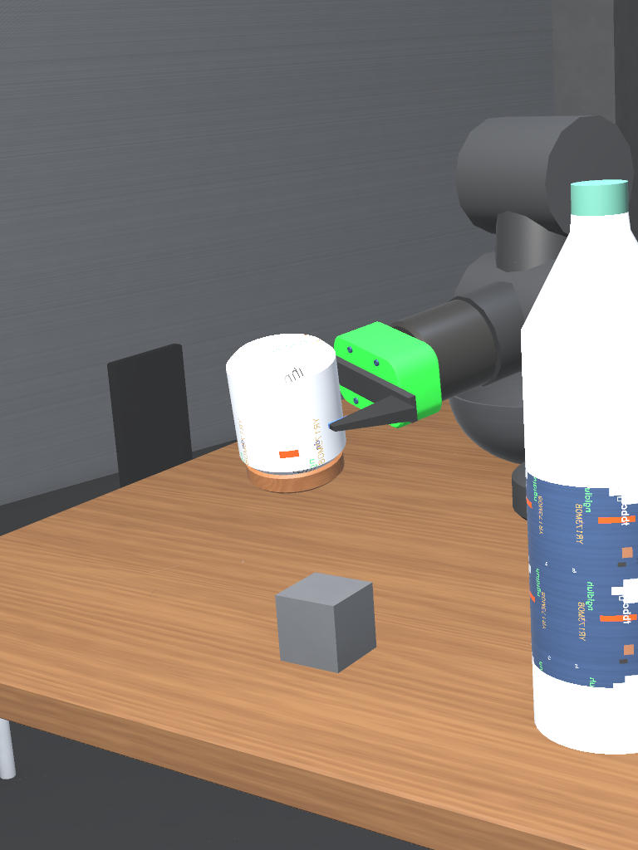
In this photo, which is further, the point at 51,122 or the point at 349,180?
the point at 349,180

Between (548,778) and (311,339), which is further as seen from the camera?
(311,339)

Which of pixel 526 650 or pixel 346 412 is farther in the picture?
pixel 346 412

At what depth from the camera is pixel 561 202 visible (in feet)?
3.494

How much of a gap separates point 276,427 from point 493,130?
12.48 inches

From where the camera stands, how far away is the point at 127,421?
12.336ft

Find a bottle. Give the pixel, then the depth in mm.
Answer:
(585, 479), 754 mm

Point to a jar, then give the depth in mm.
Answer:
(287, 412), 973 mm

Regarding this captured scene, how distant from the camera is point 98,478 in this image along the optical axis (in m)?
4.413

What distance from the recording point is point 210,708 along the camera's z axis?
2.895 ft

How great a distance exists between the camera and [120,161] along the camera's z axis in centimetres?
430.8

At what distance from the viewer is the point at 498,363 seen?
1.070 m

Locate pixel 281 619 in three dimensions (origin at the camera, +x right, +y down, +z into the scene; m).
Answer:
(-0.025, 0.128, 0.937)

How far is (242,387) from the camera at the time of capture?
97.5 cm

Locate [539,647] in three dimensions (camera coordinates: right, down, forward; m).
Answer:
(0.125, 0.126, 0.806)

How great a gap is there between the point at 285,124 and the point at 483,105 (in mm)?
968

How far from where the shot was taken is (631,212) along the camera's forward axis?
286.7 centimetres

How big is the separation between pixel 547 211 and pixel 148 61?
346.6cm

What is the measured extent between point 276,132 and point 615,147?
3697 mm
